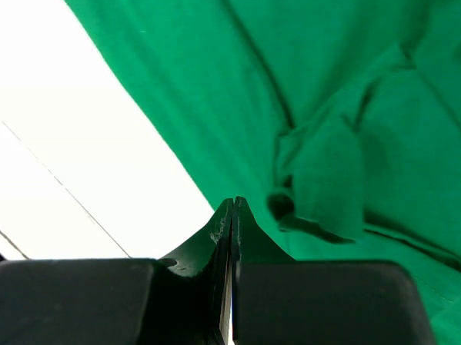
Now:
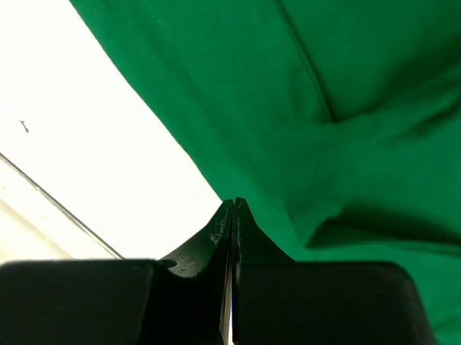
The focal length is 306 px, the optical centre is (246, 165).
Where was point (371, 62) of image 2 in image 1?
[311, 61]
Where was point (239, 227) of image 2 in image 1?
on the gripper
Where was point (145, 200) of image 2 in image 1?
[146, 199]
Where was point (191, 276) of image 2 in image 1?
on the gripper
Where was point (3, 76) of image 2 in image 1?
[35, 84]
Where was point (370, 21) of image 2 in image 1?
[305, 24]
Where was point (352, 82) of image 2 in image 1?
[298, 80]
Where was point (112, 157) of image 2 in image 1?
[117, 157]
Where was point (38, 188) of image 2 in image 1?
[61, 186]
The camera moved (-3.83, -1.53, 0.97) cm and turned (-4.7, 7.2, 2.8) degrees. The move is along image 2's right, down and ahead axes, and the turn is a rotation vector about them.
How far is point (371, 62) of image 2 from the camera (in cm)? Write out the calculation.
Same point in image 1: (311, 61)
Lens distortion: small
With the camera's turn undone = (311, 61) rotated by (4.7, -7.2, -2.8) degrees = (267, 32)
Shift in x = 267 - 371 = -104 px
Pixels from centre = 267 - 246 = 21 px
Depth = (focal length * move right - pixels from centre * move ahead) / shift = (306 * (-3.83) - 21 * 0.97) / (-104) = (-1171.98 - 20.37) / (-104) = -1192.35 / (-104) = 11.5 cm
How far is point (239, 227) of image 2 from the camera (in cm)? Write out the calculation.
Same point in image 1: it moves with the camera, so can't triangulate
Depth ~ 10.3 cm
